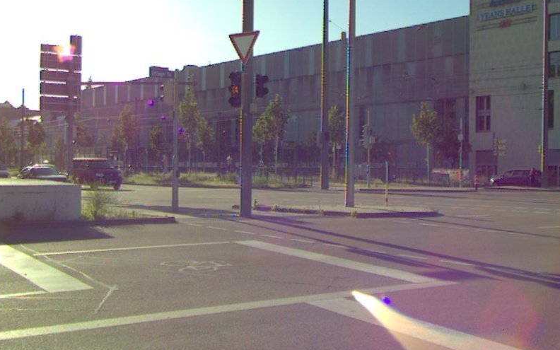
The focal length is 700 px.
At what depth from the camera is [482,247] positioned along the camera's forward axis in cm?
1142

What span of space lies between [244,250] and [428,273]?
2.63 m

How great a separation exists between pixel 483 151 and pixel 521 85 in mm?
7509

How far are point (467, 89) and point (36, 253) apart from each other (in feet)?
234

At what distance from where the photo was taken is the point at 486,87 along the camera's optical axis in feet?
244

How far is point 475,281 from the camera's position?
8.40 m

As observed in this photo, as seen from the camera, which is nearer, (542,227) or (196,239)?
(196,239)

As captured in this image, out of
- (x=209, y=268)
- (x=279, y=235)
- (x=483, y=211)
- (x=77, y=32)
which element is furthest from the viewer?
(x=77, y=32)

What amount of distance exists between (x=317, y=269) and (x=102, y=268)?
8.43ft

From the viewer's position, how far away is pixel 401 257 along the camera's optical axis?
10.0 metres

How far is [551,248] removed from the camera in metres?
11.6

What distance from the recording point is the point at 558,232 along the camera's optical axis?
1404 cm

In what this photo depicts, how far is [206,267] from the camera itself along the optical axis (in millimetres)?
8475

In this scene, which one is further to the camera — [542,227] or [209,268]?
[542,227]

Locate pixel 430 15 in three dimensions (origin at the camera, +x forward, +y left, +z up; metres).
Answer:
(79.44, -16.70, 17.11)

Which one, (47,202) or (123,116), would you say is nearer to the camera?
(47,202)

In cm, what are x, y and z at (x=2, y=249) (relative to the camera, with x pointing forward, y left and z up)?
(928, 382, -99)

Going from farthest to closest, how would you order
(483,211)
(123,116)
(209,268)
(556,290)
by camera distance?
(123,116) > (483,211) > (209,268) > (556,290)

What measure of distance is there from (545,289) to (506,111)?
223ft

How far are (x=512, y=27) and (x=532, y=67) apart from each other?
4542 millimetres

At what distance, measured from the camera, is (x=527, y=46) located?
70.9 meters

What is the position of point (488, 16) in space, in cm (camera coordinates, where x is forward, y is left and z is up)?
(7397, -2138, 1575)

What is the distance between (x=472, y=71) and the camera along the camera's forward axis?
247ft
